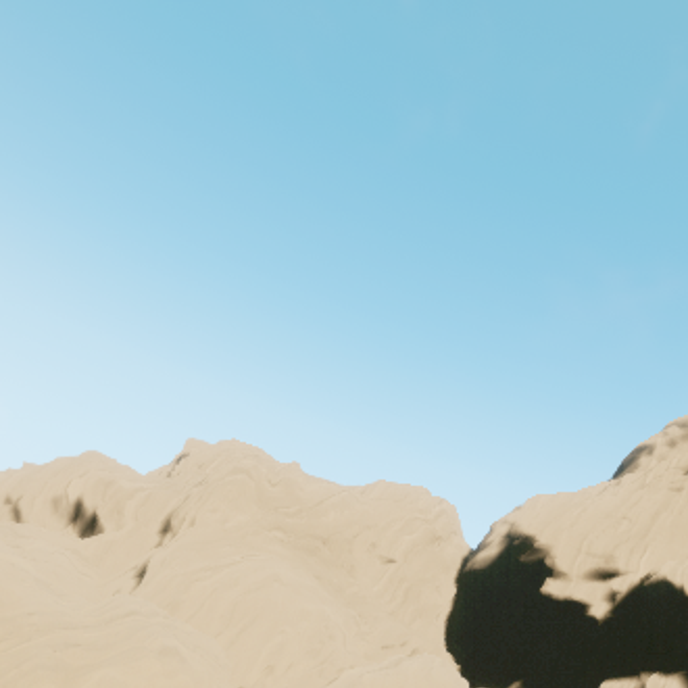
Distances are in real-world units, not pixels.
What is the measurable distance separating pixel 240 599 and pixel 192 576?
306 cm

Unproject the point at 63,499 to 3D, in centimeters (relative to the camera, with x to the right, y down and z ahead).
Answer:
(-1797, 1052, 4697)

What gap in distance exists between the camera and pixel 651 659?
33504 mm

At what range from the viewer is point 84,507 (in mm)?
46676

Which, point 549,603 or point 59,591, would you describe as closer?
point 59,591

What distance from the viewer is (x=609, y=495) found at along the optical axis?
47.8 meters

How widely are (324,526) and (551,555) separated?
52.3 ft

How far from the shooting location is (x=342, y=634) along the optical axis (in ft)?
127

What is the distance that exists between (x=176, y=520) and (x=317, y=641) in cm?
1258

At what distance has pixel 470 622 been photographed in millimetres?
46726

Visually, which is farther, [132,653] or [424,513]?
[424,513]

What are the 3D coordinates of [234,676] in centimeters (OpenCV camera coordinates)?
(-505, 1633, 3304)

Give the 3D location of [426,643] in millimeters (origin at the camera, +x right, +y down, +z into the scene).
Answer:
(5717, 20184, 43524)

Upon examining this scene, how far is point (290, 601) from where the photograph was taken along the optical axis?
36.8m

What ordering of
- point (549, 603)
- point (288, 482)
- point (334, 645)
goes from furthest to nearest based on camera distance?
point (288, 482)
point (549, 603)
point (334, 645)

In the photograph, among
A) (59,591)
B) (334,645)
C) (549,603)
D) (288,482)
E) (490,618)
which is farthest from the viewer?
(288,482)

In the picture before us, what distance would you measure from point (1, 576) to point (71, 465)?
64.5 ft

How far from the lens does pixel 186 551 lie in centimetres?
3878

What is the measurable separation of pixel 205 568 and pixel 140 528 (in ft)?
29.5

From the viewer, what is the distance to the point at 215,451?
202ft

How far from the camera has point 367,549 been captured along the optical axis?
49.1 m

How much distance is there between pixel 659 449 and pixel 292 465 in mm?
29888
